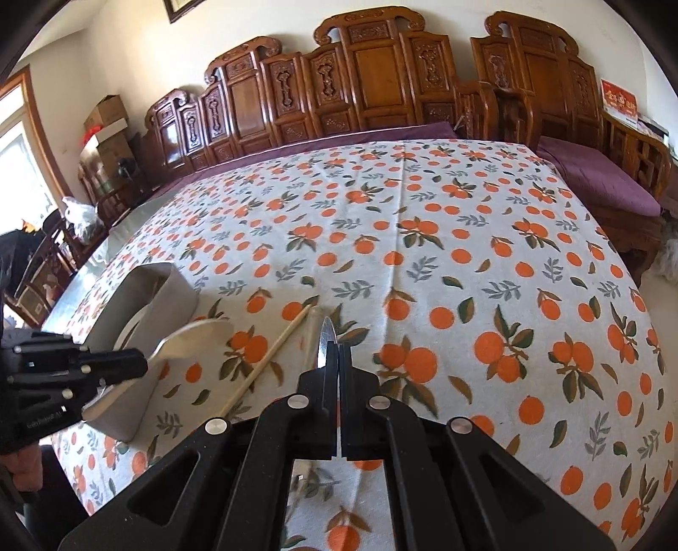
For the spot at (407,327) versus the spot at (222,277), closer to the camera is the spot at (407,327).
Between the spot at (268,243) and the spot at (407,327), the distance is 21.2 cm.
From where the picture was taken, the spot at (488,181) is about 32.6 cm away.
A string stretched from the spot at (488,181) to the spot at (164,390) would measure 49.6 cm.
